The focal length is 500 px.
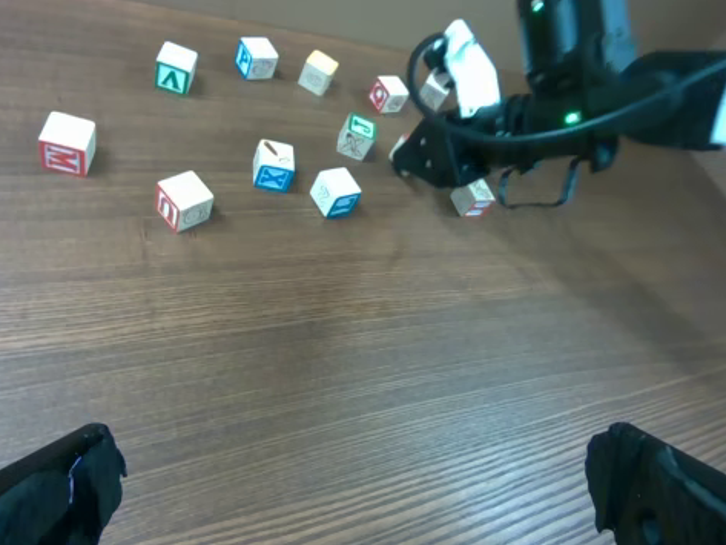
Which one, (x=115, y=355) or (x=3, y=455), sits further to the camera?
(x=115, y=355)

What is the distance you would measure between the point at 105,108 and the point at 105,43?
0.282ft

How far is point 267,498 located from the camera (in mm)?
308

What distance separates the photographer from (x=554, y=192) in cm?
64.0

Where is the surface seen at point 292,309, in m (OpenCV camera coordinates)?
(-0.055, 0.029, 0.388)

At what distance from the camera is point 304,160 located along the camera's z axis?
482 millimetres

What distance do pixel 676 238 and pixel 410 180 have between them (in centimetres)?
43.6

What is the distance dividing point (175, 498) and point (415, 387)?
18.9 centimetres

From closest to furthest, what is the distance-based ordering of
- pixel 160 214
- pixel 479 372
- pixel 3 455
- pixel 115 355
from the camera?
pixel 3 455 → pixel 115 355 → pixel 160 214 → pixel 479 372

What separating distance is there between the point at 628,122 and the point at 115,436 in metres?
0.373

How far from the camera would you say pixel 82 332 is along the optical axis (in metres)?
0.315

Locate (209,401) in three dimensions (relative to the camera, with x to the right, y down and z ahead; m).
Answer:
(-0.101, 0.085, 0.325)

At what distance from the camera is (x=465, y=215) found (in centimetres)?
53.5

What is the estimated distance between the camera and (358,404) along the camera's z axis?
0.368 meters

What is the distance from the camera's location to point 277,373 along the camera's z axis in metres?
0.354

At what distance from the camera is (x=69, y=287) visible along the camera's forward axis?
0.327 metres

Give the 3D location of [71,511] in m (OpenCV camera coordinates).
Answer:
(-0.048, 0.040, 0.081)

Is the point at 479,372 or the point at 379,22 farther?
the point at 379,22

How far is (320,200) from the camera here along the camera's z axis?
450 mm

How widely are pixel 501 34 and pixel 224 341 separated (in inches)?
23.78

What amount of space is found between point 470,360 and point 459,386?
3.0cm

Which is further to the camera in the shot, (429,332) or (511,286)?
(511,286)

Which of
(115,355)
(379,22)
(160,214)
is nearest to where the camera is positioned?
(115,355)
